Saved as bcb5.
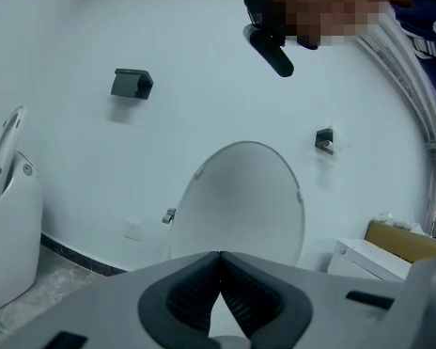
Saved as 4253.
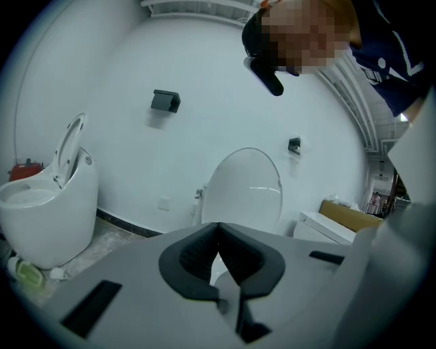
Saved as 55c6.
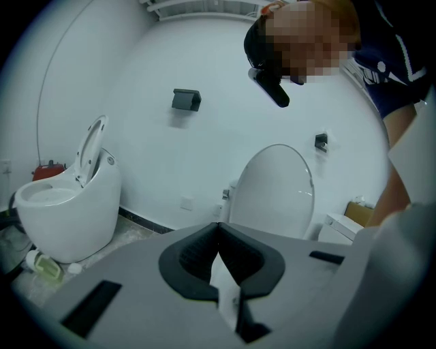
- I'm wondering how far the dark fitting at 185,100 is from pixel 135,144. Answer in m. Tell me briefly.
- Between pixel 135,144 and the dark fitting at 185,100, the distance is 0.570 m.
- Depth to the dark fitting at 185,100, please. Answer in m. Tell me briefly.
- The dark fitting at 185,100 is at a depth of 0.580 m.
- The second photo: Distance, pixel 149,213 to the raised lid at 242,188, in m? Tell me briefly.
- Straight-line distance, pixel 149,213 to the raised lid at 242,188: 0.756 m.
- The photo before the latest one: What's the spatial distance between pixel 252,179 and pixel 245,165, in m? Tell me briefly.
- Straight-line distance, pixel 252,179 to pixel 245,165: 0.075 m.
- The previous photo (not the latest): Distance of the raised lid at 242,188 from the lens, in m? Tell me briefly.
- The raised lid at 242,188 sits 0.443 m from the camera.
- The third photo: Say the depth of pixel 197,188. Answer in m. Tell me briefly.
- The distance between the lens and pixel 197,188 is 0.739 m.
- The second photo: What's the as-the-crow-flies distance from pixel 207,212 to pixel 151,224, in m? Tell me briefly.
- In the real scene, pixel 207,212 and pixel 151,224 are separated by 0.647 m, point to point.
